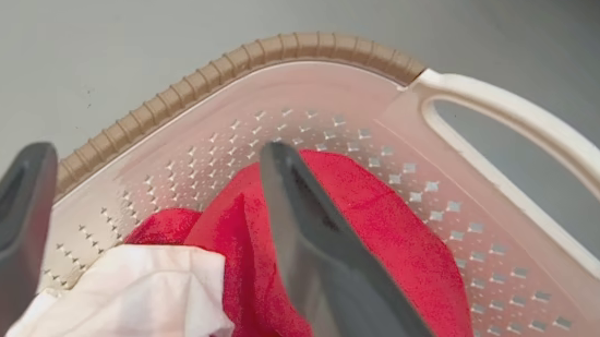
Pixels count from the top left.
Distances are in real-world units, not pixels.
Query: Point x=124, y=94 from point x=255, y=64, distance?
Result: Approximately 178 mm
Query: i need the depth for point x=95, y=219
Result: Approximately 228 mm
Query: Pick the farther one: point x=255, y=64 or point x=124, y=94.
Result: Point x=124, y=94
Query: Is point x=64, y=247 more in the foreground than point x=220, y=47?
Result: Yep
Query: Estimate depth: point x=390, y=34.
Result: Approximately 411 mm
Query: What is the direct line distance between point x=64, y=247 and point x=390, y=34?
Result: Approximately 284 mm
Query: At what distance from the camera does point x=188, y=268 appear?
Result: Approximately 263 mm
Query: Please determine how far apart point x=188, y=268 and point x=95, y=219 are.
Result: Approximately 56 mm
